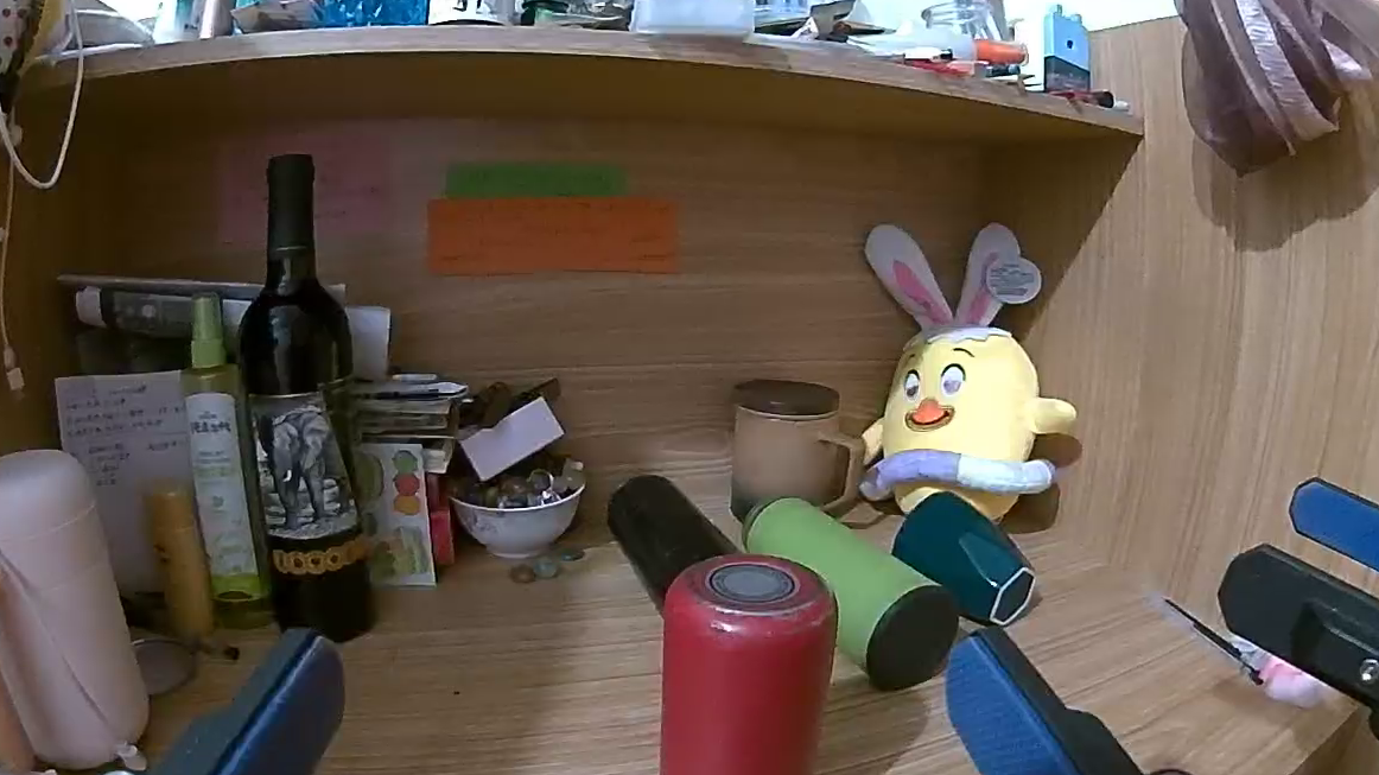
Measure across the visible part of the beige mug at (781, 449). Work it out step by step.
Physical size ~ 10.6 cm
Endpoints: (731, 449), (859, 449)
Apparent size = 859 - 731 = 128 px
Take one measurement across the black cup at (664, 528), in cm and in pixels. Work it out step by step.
Physical size ~ 5.9 cm
Endpoints: (627, 557), (695, 505)
Apparent size = sqrt((695 - 627)**2 + (557 - 505)**2) = 86 px
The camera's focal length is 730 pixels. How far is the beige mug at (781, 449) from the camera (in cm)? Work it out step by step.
Distance from the camera = focal length * physical size / apparent size = 730 * 10.6 / 128 = 60.5 cm
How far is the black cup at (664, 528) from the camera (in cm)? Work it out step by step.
Distance from the camera = focal length * physical size / apparent size = 730 * 5.9 / 86 = 50.1 cm
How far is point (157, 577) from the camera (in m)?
0.40
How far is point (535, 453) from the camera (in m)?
0.57
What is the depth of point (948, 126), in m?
0.52
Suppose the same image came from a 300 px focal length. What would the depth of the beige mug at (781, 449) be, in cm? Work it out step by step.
Distance from the camera = focal length * physical size / apparent size = 300 * 10.6 / 128 = 24.8 cm
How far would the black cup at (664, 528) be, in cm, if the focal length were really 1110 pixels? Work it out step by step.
Distance from the camera = focal length * physical size / apparent size = 1110 * 5.9 / 86 = 76.2 cm
